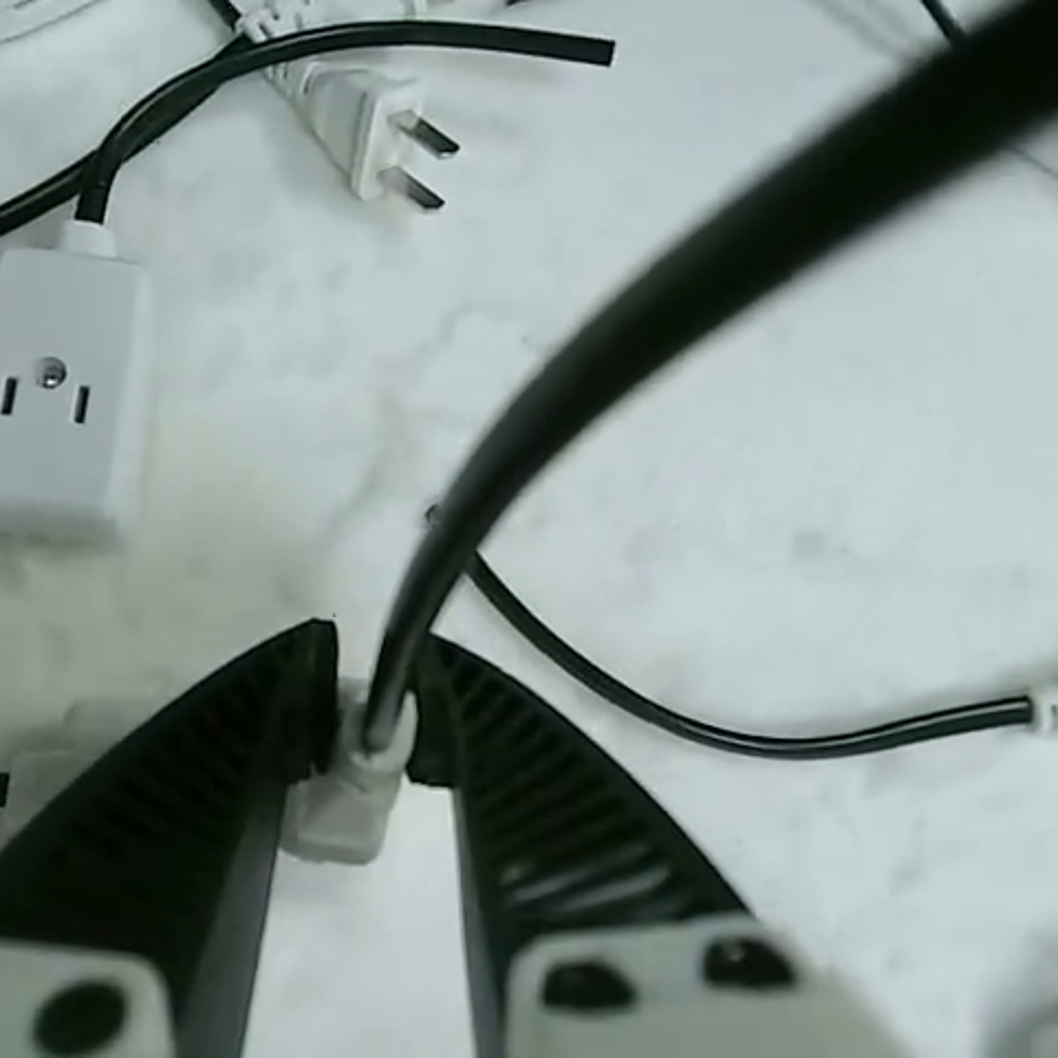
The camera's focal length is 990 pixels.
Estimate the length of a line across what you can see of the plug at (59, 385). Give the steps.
Actual size ≈ 5.9 cm
Endpoints: (35, 535), (86, 224)
Size in pixels = sqrt((86 - 35)^2 + (535 - 224)^2) = 315 px
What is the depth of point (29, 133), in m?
0.211
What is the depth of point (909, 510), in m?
0.204
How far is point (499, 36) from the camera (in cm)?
21.8
